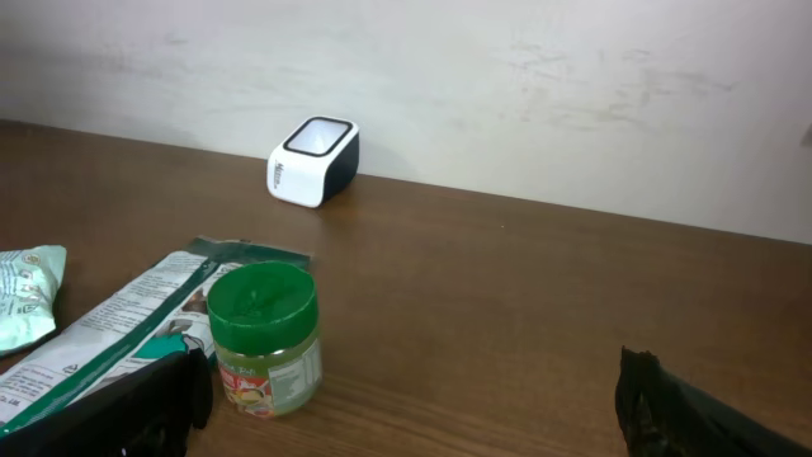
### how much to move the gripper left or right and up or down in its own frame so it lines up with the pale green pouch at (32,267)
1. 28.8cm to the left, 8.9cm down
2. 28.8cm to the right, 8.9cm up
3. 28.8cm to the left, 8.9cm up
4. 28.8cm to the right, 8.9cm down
1

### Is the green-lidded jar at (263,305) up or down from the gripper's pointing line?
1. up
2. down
2

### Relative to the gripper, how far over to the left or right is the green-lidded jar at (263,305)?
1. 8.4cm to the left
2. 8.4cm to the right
1

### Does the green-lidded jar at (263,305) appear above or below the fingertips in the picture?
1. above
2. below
1

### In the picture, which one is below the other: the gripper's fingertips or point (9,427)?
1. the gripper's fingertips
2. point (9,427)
2

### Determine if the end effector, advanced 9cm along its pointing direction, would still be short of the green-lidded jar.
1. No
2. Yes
2

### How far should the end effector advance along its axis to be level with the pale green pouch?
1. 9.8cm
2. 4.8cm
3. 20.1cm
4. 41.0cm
3

